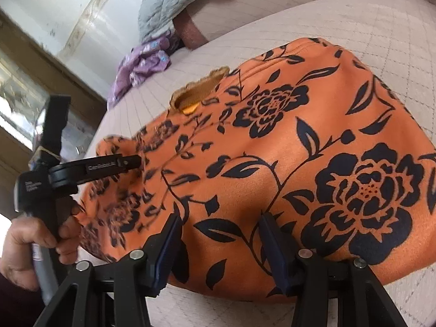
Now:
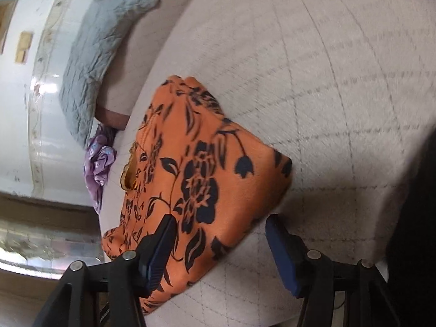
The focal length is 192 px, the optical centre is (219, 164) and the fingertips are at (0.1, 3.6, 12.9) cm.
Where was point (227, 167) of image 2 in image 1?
[435, 213]
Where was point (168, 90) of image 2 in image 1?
[329, 51]
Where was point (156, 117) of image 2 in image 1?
[283, 63]
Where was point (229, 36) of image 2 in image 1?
[402, 63]
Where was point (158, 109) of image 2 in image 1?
[291, 58]
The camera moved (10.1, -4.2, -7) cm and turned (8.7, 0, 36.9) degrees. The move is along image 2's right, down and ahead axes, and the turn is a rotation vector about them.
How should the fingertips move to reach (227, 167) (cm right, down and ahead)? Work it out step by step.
In image 1: (435, 213)
Lens distortion: too large to triangulate
Depth ≈ 13.0 cm
Right of the camera = (x - centre x) · depth / focal length = (227 - 219) · 13.0 / 192 = 0.5 cm
Down from the camera = (y - centre y) · depth / focal length = (167 - 164) · 13.0 / 192 = 0.2 cm
From the fingertips = (right, down, depth) - fingertips = (0.5, 0.2, 13.0) - (0.1, 3.6, 12.9) = (0.4, -3.4, 0.1) cm
Between the fingers? no
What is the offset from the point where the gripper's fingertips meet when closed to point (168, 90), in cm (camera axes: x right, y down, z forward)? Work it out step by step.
In image 1: (329, 51)
Lens distortion: too large to triangulate
Depth ≈ 25.6 cm
Right of the camera ≈ -7.4 cm
Down from the camera ≈ -10.7 cm
From the fingertips = (right, down, depth) - fingertips = (-7.4, -10.7, 25.6) - (0.1, 3.6, 12.9) = (-7.5, -14.3, 12.7) cm
Between the fingers? no
